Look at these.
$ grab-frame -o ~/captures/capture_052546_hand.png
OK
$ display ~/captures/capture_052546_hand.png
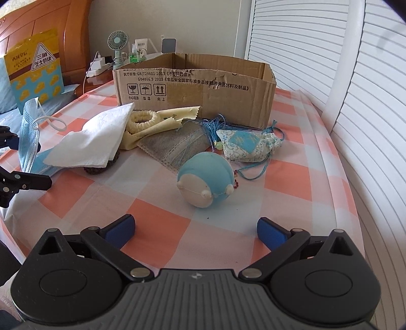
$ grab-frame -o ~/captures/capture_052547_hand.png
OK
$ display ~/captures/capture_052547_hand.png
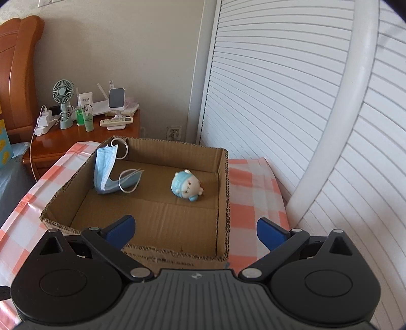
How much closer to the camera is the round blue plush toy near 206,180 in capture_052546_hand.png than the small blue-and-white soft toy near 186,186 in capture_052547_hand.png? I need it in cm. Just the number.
18.0

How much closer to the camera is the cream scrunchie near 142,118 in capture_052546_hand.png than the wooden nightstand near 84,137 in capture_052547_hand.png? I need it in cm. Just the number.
37.2

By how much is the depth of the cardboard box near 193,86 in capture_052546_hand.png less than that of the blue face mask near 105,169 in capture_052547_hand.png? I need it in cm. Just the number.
5.8

